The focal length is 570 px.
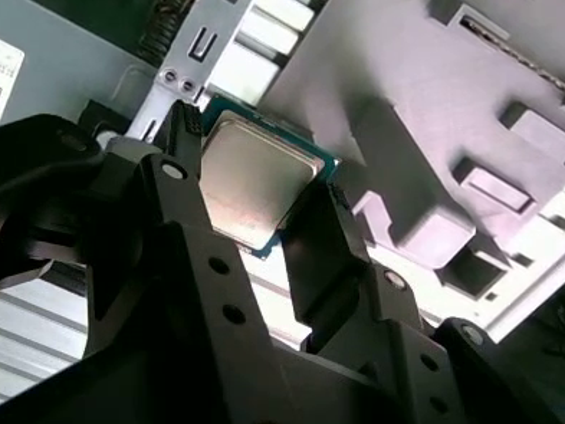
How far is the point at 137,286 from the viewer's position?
0.302 feet

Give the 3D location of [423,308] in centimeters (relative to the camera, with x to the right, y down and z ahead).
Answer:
(11.5, 7.9, 48.7)

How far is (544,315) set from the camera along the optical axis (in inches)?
63.96

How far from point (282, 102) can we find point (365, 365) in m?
0.292

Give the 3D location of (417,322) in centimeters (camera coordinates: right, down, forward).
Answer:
(2.6, 2.1, 11.3)

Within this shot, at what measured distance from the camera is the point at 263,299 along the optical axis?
46.7 centimetres

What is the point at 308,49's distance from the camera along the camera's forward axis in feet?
1.179

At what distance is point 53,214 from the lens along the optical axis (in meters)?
0.101

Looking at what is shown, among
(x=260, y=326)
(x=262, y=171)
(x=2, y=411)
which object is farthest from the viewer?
(x=262, y=171)

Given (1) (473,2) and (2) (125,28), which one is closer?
(2) (125,28)

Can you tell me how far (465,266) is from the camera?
441mm

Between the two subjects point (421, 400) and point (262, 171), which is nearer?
point (421, 400)

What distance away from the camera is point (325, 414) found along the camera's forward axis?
8.1 cm

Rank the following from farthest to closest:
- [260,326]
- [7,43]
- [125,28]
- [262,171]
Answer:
[125,28], [7,43], [262,171], [260,326]

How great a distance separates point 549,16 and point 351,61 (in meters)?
0.119

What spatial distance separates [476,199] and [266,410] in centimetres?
38.6

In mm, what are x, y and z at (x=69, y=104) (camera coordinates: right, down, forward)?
(-80, -41, 206)

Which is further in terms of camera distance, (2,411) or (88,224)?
(88,224)

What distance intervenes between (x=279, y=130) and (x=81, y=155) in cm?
5.7

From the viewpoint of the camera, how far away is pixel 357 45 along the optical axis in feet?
1.184

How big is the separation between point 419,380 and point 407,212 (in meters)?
0.194

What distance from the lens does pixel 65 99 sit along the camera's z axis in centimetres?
20.6

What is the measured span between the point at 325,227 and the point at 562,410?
204.7 cm
